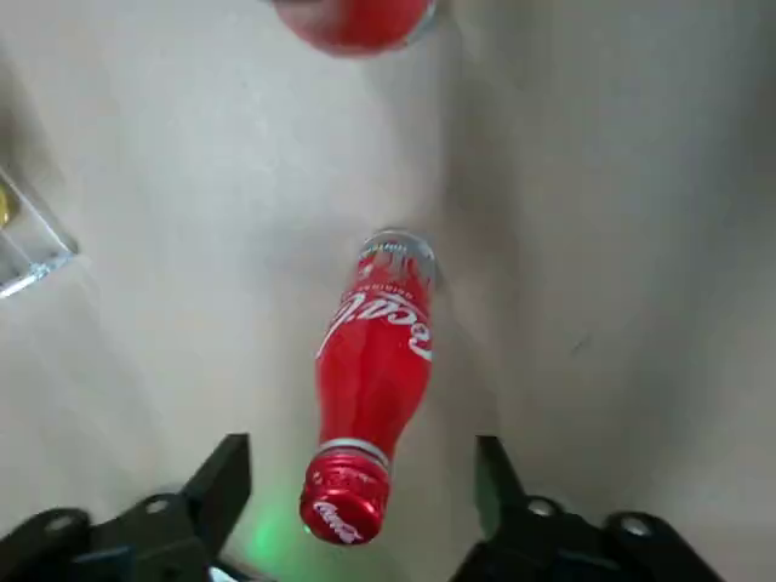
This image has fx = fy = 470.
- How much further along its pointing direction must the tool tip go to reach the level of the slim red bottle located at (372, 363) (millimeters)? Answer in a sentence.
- The remaining forward travel before the fingers are even with the slim red bottle located at (372, 363) is 36 millimeters.
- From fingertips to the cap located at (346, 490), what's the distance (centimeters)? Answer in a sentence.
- The cap located at (346, 490) is located 1.5 centimeters from the end effector's fingertips.
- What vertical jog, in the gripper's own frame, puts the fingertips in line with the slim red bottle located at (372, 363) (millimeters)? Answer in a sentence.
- In the gripper's own frame, the vertical correction needed to align with the slim red bottle located at (372, 363) is 20 millimeters up.
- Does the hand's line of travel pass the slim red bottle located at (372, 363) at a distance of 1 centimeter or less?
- No
